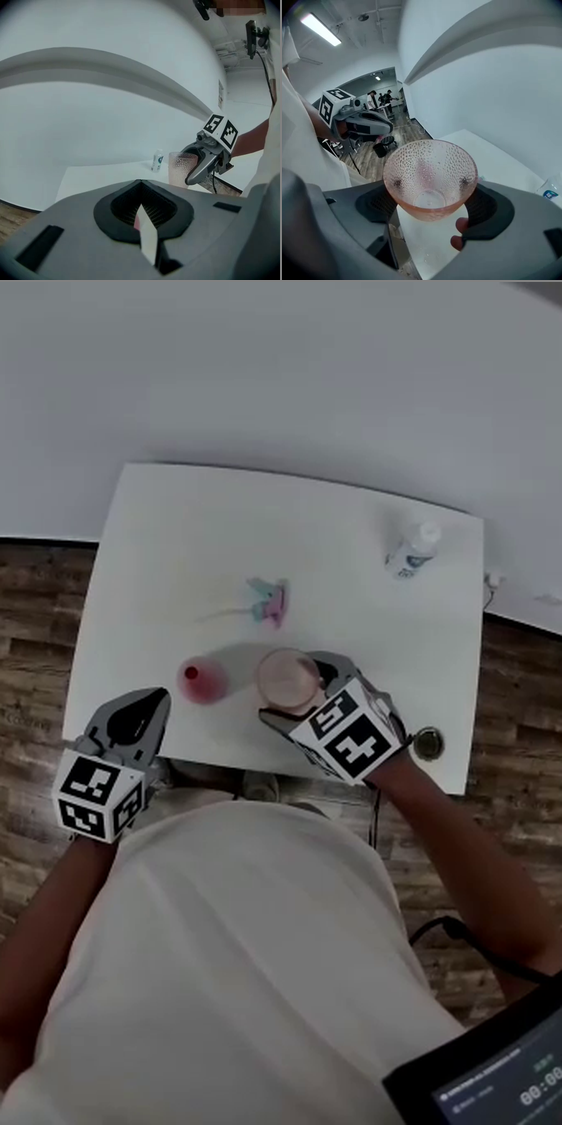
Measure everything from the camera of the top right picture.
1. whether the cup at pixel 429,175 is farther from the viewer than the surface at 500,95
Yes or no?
No
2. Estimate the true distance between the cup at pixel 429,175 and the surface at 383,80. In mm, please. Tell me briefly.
The Euclidean distance from the cup at pixel 429,175 to the surface at 383,80 measures 6065 mm.
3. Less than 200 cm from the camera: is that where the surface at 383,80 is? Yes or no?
No
